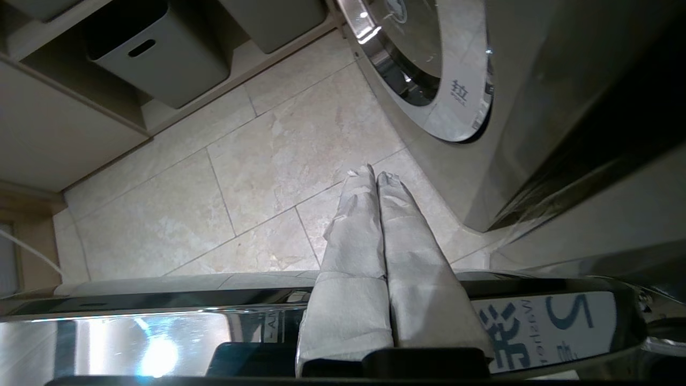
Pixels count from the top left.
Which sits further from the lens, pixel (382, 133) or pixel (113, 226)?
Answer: I'd go with pixel (113, 226).
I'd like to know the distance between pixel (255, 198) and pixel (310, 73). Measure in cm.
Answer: That's roughly 42.4 cm.
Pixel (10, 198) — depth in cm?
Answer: Around 114.6 cm.
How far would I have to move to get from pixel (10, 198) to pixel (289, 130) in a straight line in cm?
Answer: It's about 96.4 cm.
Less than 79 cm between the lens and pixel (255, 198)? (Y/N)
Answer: N
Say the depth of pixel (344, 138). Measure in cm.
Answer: It's roughly 100.5 cm from the lens.
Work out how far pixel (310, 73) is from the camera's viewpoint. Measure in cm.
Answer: Around 109.5 cm.
